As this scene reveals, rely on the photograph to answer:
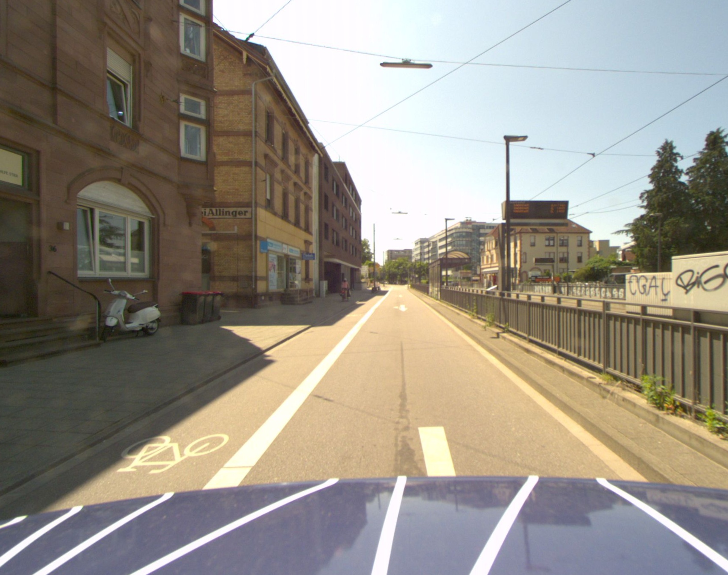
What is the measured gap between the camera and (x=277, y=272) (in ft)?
76.8

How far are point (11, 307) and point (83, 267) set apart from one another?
181cm

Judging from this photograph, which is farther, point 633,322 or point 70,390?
point 70,390

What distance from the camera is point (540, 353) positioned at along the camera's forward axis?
22.4ft

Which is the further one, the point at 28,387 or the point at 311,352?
the point at 311,352

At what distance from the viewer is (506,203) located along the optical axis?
9.00 metres

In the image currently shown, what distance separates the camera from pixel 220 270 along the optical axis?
20711 mm

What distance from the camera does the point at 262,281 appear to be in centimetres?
2123

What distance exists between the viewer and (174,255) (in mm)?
13082

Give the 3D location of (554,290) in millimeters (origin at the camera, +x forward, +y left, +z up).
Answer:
(32487, -16722, -284)

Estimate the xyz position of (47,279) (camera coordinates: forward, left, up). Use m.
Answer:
(8.61, 6.36, 0.18)

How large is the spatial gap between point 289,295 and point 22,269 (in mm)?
16671

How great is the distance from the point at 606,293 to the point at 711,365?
25.1 metres

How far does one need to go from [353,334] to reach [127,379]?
20.7 feet

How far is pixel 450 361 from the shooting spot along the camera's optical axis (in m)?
7.52

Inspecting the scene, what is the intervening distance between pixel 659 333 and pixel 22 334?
1024cm

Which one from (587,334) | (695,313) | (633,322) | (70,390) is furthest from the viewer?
(70,390)

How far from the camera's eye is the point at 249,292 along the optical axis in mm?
20617

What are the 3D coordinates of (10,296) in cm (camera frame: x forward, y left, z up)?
(845, 690, -18)

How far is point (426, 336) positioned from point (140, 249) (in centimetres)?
1040

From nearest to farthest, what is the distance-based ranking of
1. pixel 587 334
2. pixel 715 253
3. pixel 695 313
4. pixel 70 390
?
pixel 695 313 → pixel 587 334 → pixel 70 390 → pixel 715 253

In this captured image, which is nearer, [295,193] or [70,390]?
[70,390]

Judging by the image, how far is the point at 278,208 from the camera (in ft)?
78.7
